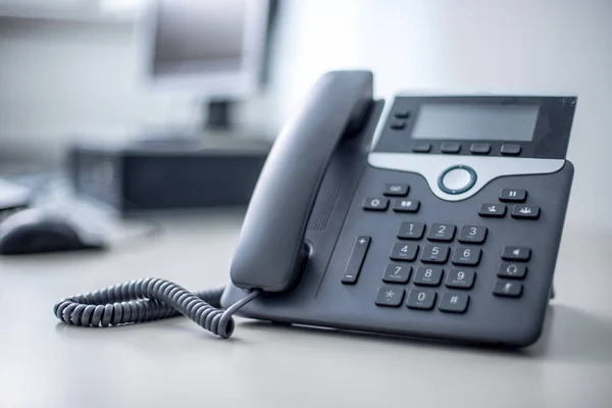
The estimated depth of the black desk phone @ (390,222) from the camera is 74 cm.
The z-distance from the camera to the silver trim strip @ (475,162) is 75 cm.
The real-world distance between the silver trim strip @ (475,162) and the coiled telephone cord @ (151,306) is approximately 25 cm.
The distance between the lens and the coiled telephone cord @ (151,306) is 76 cm.
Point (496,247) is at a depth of 69 cm.
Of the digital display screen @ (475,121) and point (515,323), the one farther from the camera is the digital display screen @ (475,121).
